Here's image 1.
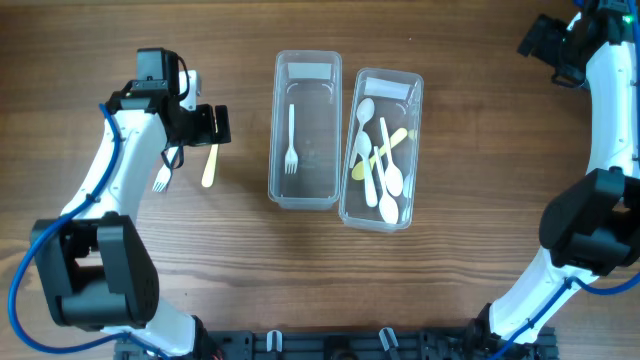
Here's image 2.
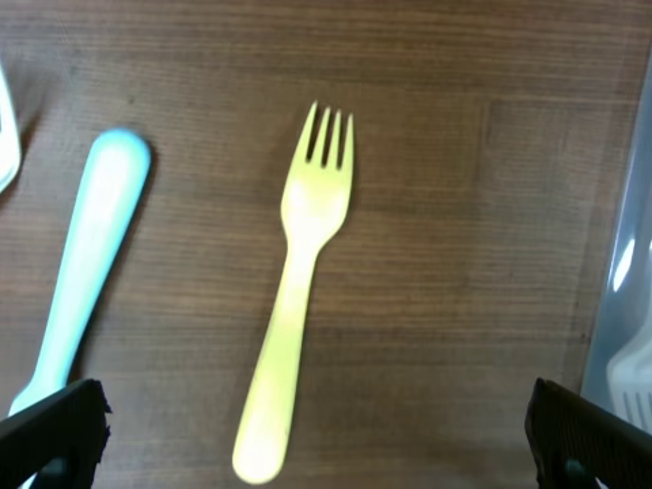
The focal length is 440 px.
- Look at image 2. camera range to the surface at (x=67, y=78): 168 mm
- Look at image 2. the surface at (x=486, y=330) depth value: 202 mm
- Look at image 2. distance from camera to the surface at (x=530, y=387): 208 mm
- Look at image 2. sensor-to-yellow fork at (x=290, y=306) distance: 186 mm
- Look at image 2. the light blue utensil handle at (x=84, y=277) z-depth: 174 mm
